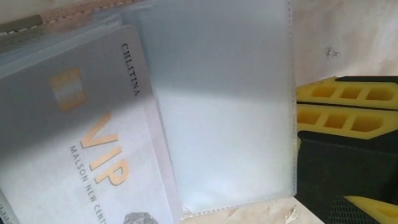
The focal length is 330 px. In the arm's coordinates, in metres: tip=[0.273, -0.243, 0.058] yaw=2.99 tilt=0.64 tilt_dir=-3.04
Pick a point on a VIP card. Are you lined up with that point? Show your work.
VIP card: at (89, 163)
Going straight down, the gripper lands at: (130, 175)
Offset right in the image ~ -0.015 m
Offset up in the image ~ 0.011 m
Image right, in the arm's axes = (cos(yaw), sin(yaw)) = (cos(2.99), sin(2.99)) = (-0.989, 0.151)
Image up, in the arm's axes = (-sin(yaw), cos(yaw)) = (-0.151, -0.989)
Move = offset right * image right + offset up * image up = -0.015 * (-0.989, 0.151) + 0.011 * (-0.151, -0.989) = (0.013, -0.013) m
Goal = tip + move = (0.273, -0.243) + (0.013, -0.013) = (0.286, -0.256) m
Distance to move = sqrt(0.013**2 + (-0.013)**2) = 0.018 m
Lined up (within 0.02 m)? 0.018 < 0.02, so yes
